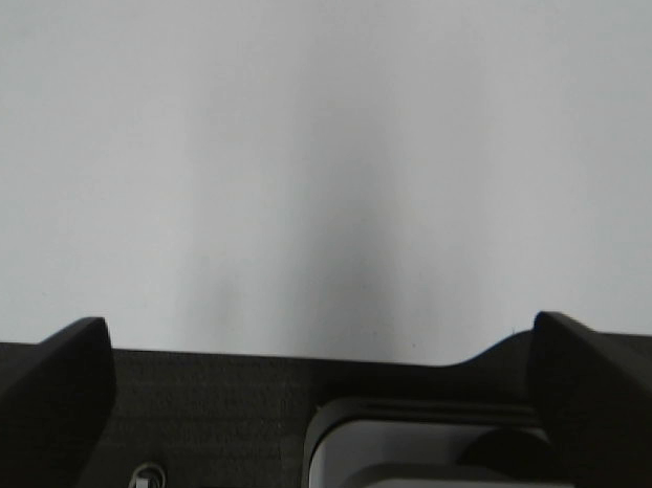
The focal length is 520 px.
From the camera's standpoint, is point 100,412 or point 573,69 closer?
point 100,412

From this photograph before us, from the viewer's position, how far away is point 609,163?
0.977ft

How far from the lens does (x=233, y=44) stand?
0.280 m

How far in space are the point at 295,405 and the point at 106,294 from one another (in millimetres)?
603

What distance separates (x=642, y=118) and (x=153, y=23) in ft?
0.923

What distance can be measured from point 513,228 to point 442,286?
52mm

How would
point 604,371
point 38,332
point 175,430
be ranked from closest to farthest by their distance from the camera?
point 604,371, point 38,332, point 175,430

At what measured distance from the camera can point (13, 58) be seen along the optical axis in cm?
27.0

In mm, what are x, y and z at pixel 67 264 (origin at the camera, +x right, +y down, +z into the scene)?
(-133, 10, 270)

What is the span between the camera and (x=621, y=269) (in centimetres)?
29.7

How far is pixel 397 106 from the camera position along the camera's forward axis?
0.946 ft

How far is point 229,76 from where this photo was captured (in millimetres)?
280

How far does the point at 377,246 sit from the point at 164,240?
0.377 ft

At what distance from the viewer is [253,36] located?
281 mm

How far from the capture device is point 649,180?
300 millimetres

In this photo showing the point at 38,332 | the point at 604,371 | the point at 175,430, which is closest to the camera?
the point at 604,371

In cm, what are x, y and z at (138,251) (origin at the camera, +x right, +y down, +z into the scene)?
(-9.8, 0.4, 27.3)

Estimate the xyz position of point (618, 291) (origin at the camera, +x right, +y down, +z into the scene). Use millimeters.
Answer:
(165, 27, 297)

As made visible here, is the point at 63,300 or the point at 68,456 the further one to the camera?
the point at 63,300

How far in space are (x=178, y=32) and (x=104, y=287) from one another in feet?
0.464

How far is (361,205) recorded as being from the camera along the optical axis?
11.23 inches

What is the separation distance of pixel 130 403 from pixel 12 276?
614 millimetres

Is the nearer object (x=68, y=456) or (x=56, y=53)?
(x=68, y=456)
